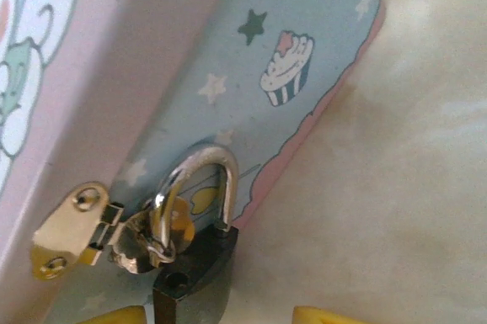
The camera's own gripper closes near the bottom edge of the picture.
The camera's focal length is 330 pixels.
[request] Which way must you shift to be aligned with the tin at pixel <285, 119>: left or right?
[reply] right
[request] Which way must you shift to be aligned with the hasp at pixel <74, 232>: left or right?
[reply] left
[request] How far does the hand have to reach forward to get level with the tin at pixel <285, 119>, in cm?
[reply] approx. 2.1cm
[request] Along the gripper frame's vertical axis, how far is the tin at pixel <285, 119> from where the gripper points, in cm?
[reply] 5.3cm up
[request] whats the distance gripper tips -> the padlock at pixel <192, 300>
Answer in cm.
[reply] approx. 1.5cm
